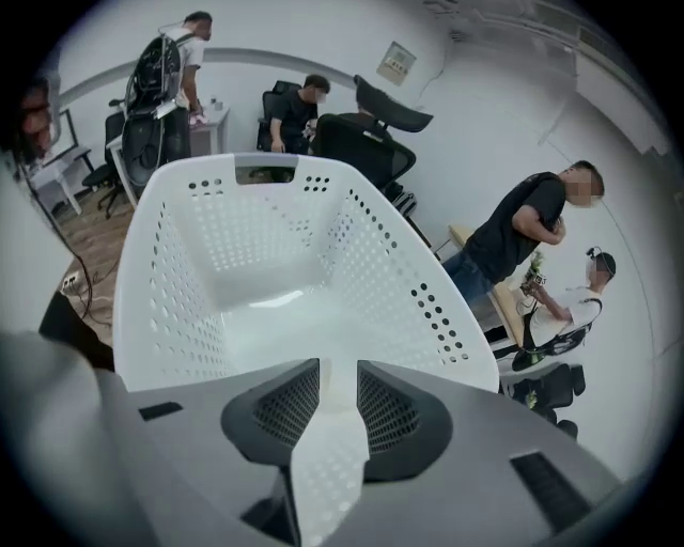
The depth of pixel <378, 217> is 0.19 metres.
Along the camera's viewing axis, pixel <485, 307> is 1.60 metres out.
Along the camera's viewing axis, pixel <404, 201> is 2.27 metres out.
From where the picture was taken, pixel <324, 170> is about 0.21 metres away.
